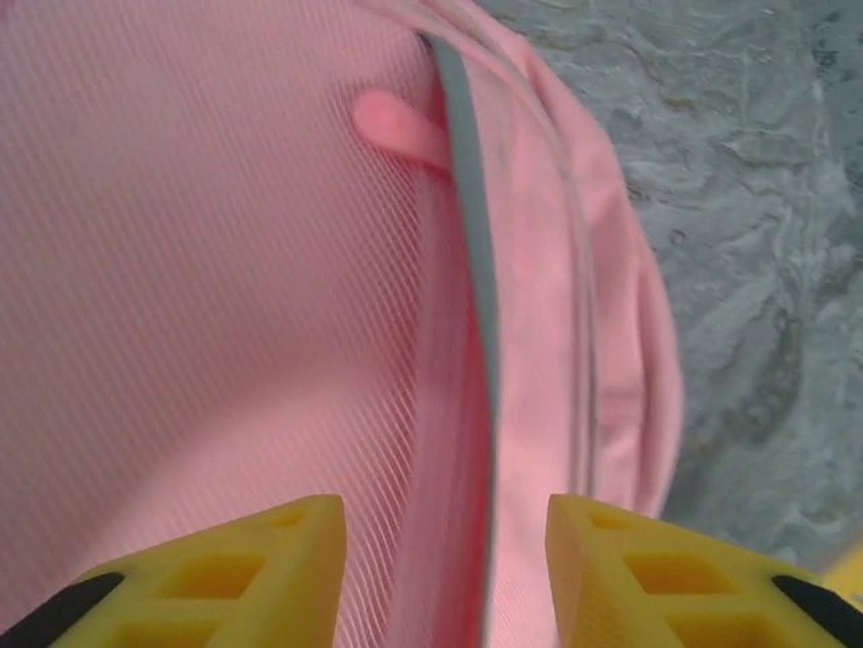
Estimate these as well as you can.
Check whether the bag at 325,249 lies right of the TCP. no
Determine the axial distance between the fingertips and the bag at 325,249. Answer in inches. about 1.7 in
